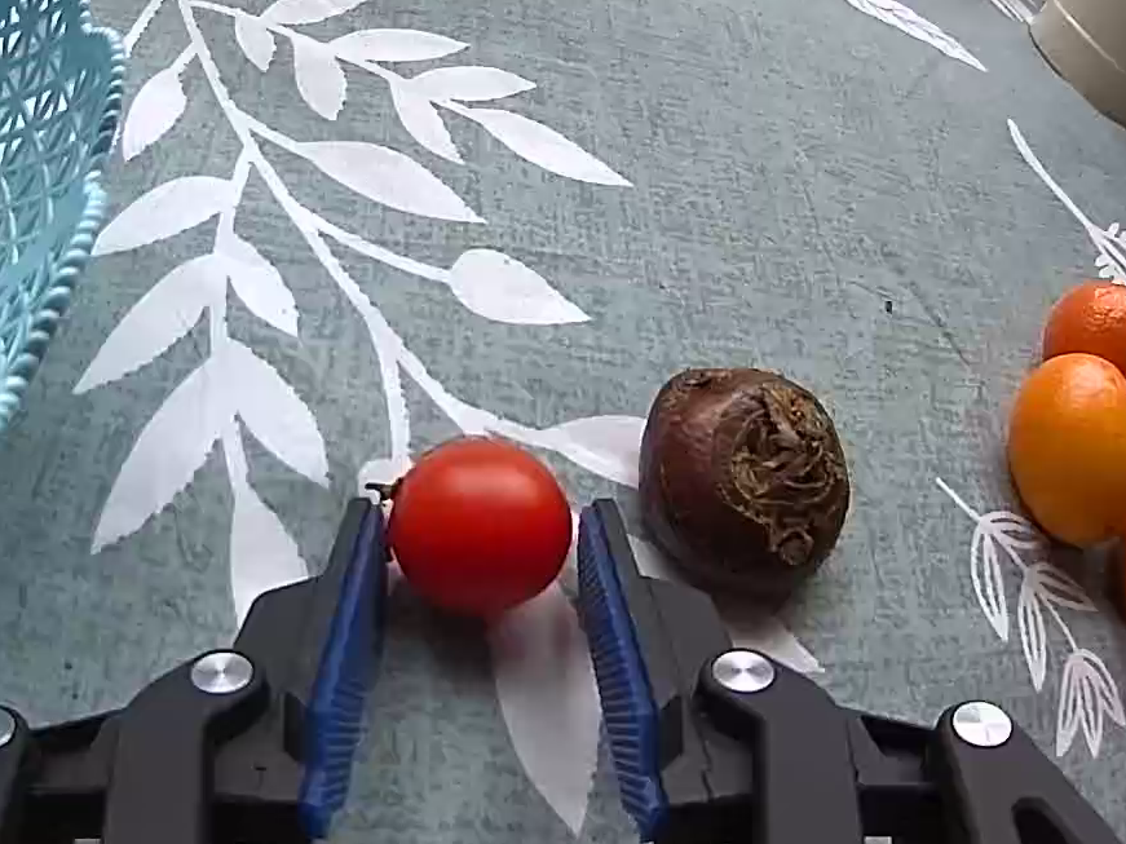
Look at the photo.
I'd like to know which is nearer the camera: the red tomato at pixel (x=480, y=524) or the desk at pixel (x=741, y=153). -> The red tomato.
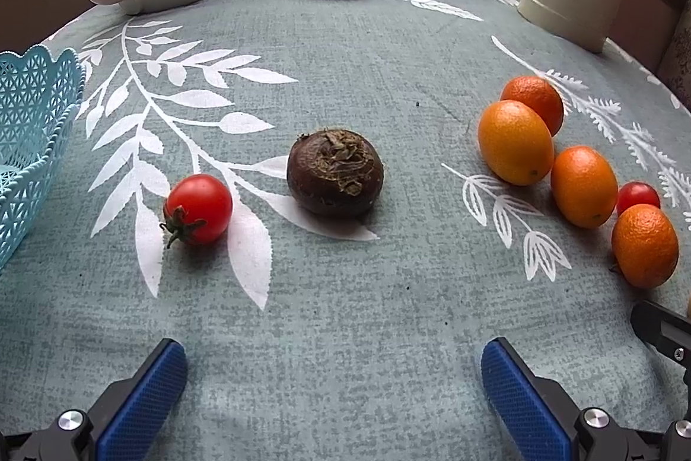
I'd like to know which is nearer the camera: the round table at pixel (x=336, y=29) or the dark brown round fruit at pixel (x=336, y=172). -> The dark brown round fruit.
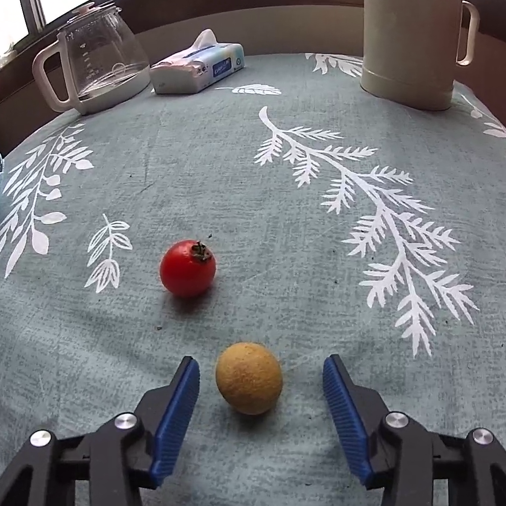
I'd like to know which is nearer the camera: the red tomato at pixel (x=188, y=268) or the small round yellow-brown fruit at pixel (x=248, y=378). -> The small round yellow-brown fruit.
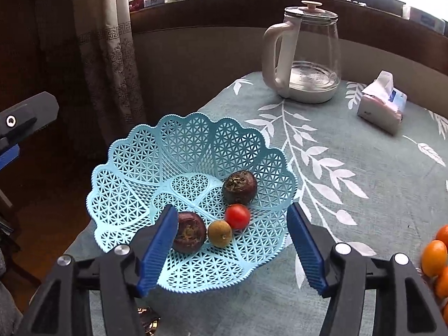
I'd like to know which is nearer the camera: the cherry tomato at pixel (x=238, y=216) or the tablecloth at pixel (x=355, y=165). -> The cherry tomato.
